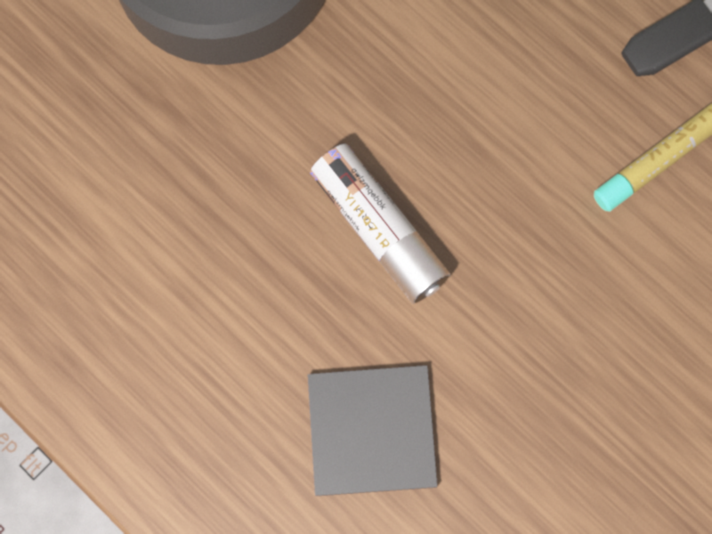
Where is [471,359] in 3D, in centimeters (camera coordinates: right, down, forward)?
(4.4, 3.5, 51.3)

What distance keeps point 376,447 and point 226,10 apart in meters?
0.17

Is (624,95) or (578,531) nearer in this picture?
(578,531)

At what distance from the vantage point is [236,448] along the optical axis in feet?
1.67

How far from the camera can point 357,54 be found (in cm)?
54.2

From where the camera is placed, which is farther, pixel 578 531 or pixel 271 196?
pixel 271 196

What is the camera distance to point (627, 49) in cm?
53.2

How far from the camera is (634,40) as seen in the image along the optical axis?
1.744 ft

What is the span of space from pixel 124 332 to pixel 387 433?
0.357 ft

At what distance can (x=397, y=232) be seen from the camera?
1.662 feet

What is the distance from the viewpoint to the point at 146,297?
0.52 m

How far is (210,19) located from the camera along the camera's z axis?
510 millimetres

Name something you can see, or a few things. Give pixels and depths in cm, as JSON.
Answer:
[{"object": "tile", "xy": [371, 431], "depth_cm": 50.3}]

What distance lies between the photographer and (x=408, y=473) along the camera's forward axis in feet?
1.64

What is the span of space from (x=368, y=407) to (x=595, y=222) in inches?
4.49

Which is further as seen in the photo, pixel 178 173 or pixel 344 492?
pixel 178 173

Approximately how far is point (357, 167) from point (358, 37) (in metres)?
0.06

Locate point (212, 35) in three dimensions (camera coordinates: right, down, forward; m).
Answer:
(-0.054, -0.088, 0.511)
